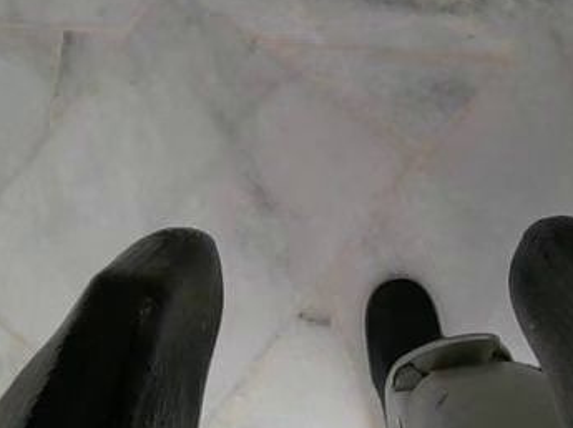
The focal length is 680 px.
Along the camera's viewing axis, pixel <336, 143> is 67.6 cm out.
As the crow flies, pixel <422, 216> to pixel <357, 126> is 11.0 cm.
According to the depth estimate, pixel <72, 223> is 71.0 cm from the camera.
